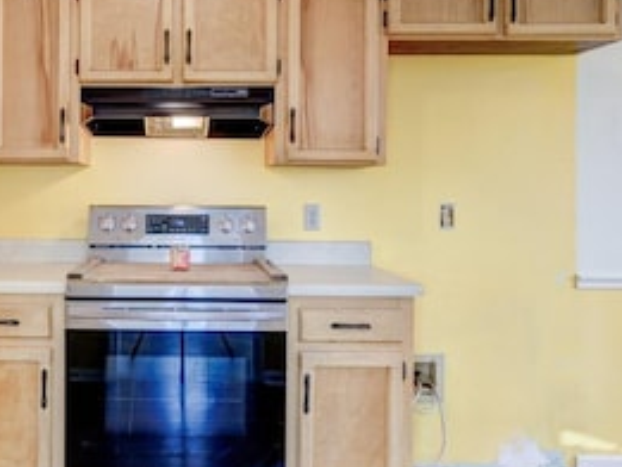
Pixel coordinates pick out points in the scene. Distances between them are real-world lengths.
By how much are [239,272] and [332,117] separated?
72cm

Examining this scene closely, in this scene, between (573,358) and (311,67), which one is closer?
(311,67)

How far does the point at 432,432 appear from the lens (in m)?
3.24

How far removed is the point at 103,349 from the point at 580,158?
2.25 metres

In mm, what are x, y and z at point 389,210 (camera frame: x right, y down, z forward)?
(323, -108, 3179)

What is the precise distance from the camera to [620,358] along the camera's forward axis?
338cm

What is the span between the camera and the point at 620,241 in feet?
11.0

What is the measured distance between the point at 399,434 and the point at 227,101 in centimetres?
141

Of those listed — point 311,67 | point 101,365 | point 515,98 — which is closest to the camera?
point 101,365

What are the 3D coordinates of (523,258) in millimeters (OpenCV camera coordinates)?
(904, 103, 3298)

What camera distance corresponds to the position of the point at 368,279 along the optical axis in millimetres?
2676

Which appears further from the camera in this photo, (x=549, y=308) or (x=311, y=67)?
(x=549, y=308)

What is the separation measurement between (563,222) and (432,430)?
1091 mm

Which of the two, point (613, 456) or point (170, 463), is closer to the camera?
point (170, 463)

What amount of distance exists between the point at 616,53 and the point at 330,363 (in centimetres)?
195

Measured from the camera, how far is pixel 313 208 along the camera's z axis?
3.11 m

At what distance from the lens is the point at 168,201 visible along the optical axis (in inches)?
117

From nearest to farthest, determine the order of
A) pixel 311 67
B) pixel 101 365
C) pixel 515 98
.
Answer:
pixel 101 365 < pixel 311 67 < pixel 515 98

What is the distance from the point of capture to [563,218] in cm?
331

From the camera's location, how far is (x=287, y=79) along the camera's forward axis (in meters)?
2.72

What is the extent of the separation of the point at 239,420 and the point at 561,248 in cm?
172

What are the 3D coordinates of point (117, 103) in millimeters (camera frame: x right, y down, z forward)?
(-780, -523, 2610)

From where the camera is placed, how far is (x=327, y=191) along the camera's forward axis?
312 centimetres
